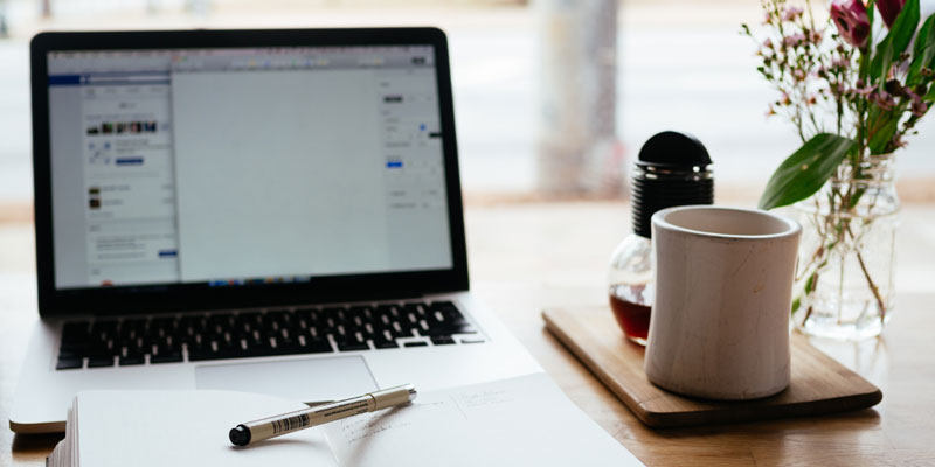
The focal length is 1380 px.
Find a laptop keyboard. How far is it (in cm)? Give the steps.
Position in the image: (262, 333)
Opposite edges: (59, 350), (469, 322)
Span in pixels = sqrt((469 - 59)^2 + (350 - 322)^2) = 411 px
Physical span ≈ 27.8 cm
Distance = focal length * physical span / span in pixels = 1380 * 27.8 / 411 = 93.3 cm
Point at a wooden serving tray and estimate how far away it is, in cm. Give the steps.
Position in the image: (683, 410)
Opposite edges: (547, 326), (877, 403)
Span in pixels = sqrt((877 - 547)^2 + (403 - 326)^2) = 339 px
Physical span ≈ 21.2 cm
Distance = focal length * physical span / span in pixels = 1380 * 21.2 / 339 = 86.3 cm
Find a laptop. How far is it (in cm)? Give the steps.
Position in the image: (248, 220)
Opposite edges: (37, 201), (463, 234)
Span in pixels = sqrt((463 - 37)^2 + (234 - 201)^2) = 427 px
Physical span ≈ 30.7 cm
Distance = focal length * physical span / span in pixels = 1380 * 30.7 / 427 = 99.2 cm
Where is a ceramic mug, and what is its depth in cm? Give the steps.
Position in the image: (721, 301)
Opposite edges: (717, 397), (726, 208)
Span in pixels = sqrt((726 - 717)^2 + (397 - 208)^2) = 189 px
Physical span ≈ 11.3 cm
Distance = focal length * physical span / span in pixels = 1380 * 11.3 / 189 = 82.5 cm
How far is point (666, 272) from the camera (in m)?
0.830
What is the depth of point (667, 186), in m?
0.903
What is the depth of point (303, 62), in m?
1.023
